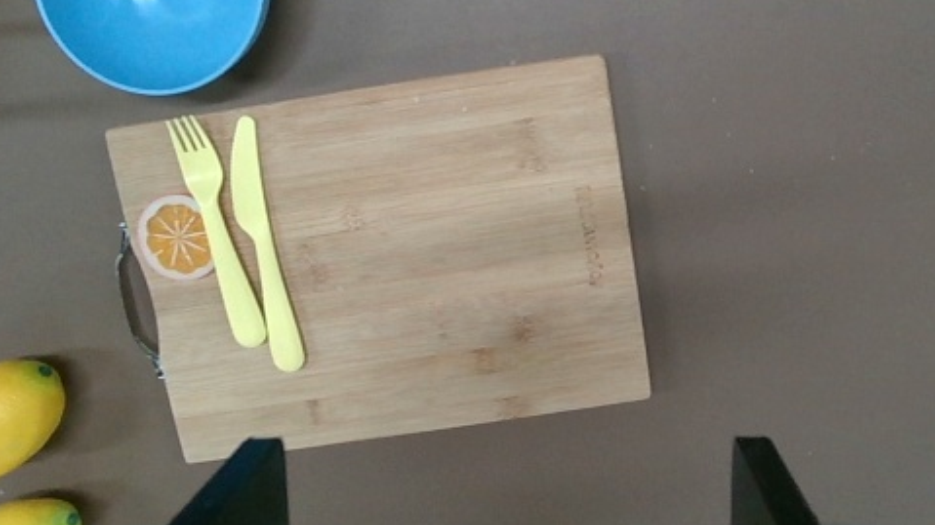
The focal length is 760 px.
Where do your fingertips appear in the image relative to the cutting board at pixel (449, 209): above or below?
below
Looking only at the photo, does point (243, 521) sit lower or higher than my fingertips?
lower
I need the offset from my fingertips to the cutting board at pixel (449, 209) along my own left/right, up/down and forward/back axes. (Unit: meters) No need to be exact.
left: 0.06, up: 0.01 and forward: 0.33
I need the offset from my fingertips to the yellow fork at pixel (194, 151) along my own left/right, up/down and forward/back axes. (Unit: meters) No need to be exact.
left: 0.23, up: 0.04 and forward: 0.33
